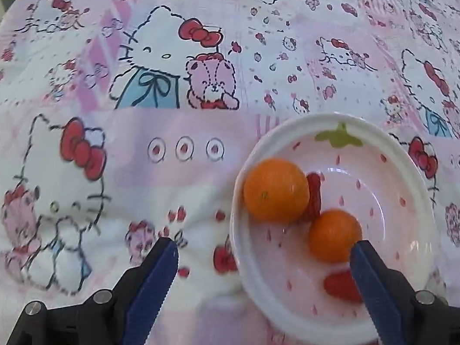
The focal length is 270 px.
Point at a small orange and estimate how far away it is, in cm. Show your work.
Location: (277, 188)
Opposite edges: (243, 186), (309, 194)
Size in pixels = sqrt((309 - 243)**2 + (194 - 186)**2) = 66 px
Physical size ~ 4.4 cm
Distance = focal length * physical size / size in pixels = 270 * 4.4 / 66 = 18.0 cm
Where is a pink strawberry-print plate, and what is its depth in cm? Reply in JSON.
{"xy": [368, 176], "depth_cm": 24.9}
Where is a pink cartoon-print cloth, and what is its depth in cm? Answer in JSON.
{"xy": [120, 96], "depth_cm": 18.3}
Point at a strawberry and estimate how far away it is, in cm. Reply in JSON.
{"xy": [339, 284], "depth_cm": 19.5}
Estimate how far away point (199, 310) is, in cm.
16.2
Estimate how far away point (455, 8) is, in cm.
49.9
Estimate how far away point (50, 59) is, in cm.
16.1
